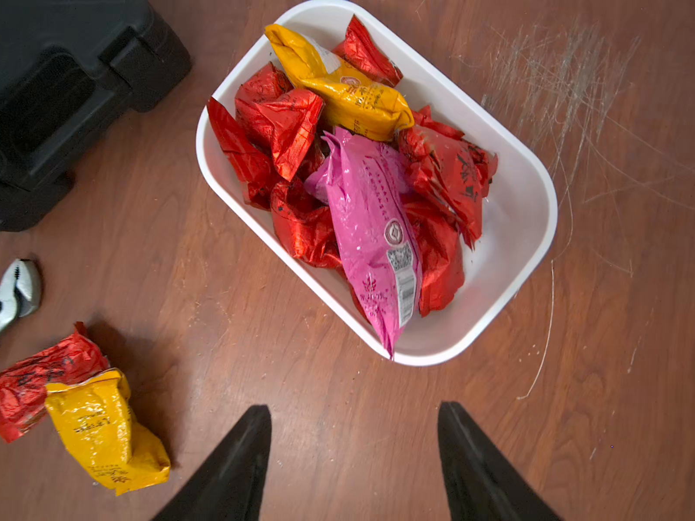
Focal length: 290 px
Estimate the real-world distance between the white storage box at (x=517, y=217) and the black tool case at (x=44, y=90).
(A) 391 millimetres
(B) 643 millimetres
(A) 391 millimetres
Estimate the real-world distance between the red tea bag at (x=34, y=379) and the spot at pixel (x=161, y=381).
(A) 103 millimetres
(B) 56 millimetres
(A) 103 millimetres
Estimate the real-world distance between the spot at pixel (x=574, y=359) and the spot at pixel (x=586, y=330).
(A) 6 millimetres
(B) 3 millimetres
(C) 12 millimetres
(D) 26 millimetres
(D) 26 millimetres
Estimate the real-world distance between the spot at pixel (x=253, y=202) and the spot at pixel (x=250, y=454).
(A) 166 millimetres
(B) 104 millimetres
(A) 166 millimetres
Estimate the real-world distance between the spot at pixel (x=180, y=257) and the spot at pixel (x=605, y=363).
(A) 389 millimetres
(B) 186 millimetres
(A) 389 millimetres
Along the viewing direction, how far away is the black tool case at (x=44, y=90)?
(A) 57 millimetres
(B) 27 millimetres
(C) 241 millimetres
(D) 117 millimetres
(C) 241 millimetres
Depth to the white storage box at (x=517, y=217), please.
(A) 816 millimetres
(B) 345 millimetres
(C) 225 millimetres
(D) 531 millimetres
(C) 225 millimetres
